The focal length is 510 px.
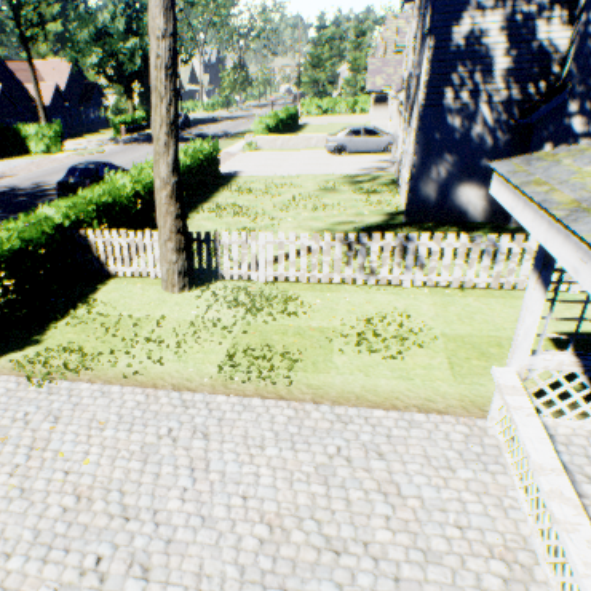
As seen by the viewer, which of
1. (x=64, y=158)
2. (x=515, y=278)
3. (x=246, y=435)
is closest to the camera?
(x=246, y=435)

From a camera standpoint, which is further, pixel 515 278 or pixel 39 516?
pixel 515 278

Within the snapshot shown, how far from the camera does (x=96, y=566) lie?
4960 millimetres

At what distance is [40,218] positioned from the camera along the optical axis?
1290cm

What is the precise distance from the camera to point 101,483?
6192 mm

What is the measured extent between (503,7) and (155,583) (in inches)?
691

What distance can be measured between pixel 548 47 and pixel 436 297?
903 centimetres

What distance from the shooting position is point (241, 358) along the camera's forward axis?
9.56 m

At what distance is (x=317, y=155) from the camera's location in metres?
35.7

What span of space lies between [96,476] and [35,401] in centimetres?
248

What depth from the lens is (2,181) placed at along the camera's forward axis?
99.0ft

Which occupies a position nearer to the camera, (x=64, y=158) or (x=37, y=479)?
(x=37, y=479)

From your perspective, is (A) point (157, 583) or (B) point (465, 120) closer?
(A) point (157, 583)

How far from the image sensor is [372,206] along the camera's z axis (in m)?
21.5

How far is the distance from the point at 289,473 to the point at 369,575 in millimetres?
1769

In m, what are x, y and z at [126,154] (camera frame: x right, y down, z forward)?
(-13.39, -10.83, 40.64)

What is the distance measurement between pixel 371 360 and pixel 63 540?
6165mm

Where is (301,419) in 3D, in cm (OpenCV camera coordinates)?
(6, 193, 778)

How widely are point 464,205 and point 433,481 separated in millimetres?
13660

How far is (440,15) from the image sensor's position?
17004mm

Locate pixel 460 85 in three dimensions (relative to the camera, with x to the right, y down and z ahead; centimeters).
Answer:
(469, -603, 1756)

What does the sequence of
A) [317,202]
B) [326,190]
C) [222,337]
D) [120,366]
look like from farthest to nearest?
[326,190]
[317,202]
[222,337]
[120,366]

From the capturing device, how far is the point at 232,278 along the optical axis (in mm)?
13771
